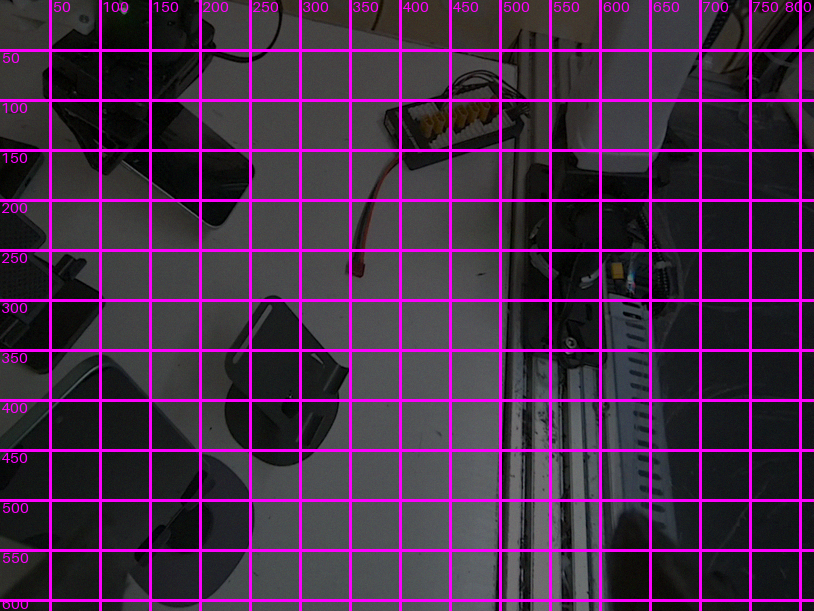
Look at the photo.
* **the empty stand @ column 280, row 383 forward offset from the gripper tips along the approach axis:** 205 mm.
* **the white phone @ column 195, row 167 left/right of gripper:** Left.
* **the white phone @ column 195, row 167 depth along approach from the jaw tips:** 344 mm.
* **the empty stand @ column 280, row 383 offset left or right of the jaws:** Left by 58 mm.
